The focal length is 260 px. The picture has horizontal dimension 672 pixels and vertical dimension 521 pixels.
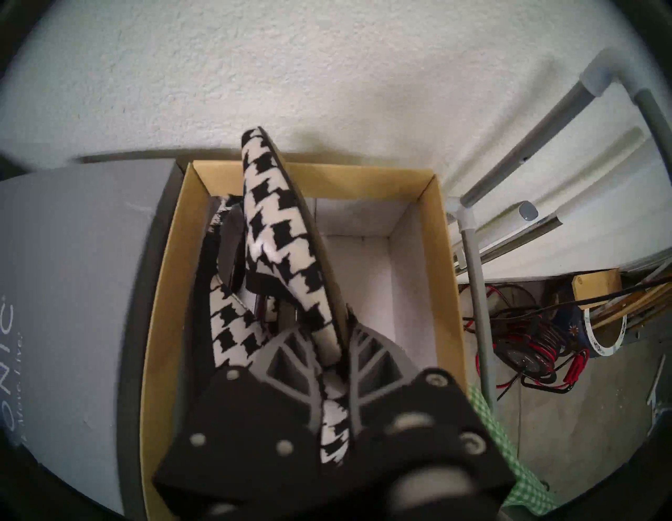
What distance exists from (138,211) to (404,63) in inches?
6.59

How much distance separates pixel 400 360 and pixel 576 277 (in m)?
1.232

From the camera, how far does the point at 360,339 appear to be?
101 millimetres

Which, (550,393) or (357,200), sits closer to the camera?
(357,200)

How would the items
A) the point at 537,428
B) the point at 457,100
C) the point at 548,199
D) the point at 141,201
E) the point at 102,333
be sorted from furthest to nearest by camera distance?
the point at 537,428 → the point at 548,199 → the point at 457,100 → the point at 141,201 → the point at 102,333

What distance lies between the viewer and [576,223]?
37.0 cm

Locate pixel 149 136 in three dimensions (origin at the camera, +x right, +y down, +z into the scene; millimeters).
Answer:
(-149, -97, 187)

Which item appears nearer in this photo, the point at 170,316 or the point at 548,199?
the point at 170,316

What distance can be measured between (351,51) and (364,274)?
160 mm

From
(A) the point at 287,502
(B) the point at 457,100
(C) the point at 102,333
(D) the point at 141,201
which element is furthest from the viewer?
(B) the point at 457,100

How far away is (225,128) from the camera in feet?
0.618

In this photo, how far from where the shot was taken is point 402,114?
18.0 cm

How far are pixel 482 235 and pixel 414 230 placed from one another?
0.968ft

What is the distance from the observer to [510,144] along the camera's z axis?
0.203 metres

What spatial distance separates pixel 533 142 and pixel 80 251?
10.19 inches

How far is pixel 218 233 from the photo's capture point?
15.0cm

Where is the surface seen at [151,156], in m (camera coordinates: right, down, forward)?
(-0.164, -0.090, 0.210)

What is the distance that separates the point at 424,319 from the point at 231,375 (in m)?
0.116

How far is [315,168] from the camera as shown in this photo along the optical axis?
0.458ft

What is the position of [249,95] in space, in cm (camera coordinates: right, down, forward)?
(-5.6, -10.7, 16.1)

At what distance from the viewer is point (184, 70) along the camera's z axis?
13.5 centimetres

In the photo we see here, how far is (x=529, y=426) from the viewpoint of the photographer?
3.279 ft

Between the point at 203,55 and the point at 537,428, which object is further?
the point at 537,428
